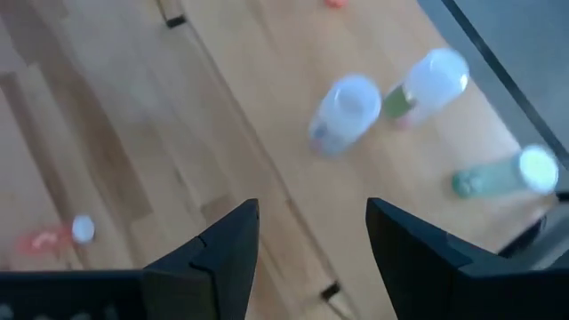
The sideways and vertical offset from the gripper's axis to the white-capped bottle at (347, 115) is two centimetres to the right and two centimetres up.
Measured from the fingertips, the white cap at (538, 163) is fifteen centimetres away.
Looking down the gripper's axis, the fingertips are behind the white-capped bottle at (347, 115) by seven centimetres.
